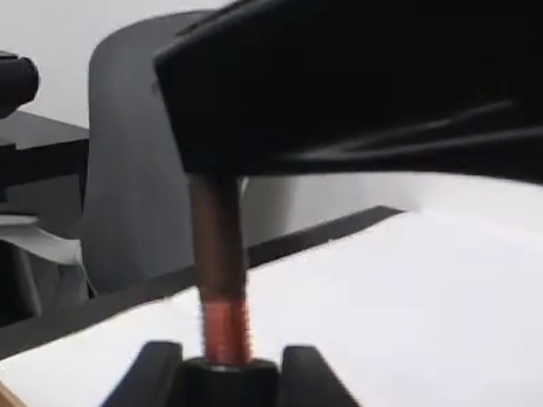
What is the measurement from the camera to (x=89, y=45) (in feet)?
4.611

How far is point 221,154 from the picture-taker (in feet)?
0.361

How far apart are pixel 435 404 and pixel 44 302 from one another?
1.641 m

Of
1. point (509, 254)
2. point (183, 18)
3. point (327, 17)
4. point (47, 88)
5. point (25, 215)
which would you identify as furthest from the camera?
point (47, 88)

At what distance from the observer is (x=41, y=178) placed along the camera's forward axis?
4.388 ft

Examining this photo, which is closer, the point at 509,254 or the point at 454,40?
the point at 454,40

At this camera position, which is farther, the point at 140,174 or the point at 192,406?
the point at 140,174

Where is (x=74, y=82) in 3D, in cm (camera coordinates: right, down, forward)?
(-44.2, -27.2, 149.9)

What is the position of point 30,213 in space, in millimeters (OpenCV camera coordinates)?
(-460, 18, 1266)

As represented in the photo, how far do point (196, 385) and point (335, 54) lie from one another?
2.30 inches

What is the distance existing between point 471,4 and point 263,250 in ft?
2.136

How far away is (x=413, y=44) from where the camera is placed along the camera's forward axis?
0.346ft

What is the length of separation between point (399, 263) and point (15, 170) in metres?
0.881

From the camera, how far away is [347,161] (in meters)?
0.110

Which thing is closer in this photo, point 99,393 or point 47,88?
point 99,393

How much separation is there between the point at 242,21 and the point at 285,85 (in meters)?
0.012

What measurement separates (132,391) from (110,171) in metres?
1.128

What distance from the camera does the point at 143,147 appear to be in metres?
1.113

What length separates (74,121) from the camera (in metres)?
1.541

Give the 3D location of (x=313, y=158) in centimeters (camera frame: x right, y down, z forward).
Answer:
(0.7, -0.7, 11.0)

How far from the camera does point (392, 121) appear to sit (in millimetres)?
109

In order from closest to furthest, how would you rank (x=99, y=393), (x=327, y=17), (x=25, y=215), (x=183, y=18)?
(x=327, y=17) < (x=99, y=393) < (x=183, y=18) < (x=25, y=215)

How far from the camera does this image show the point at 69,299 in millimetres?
1738
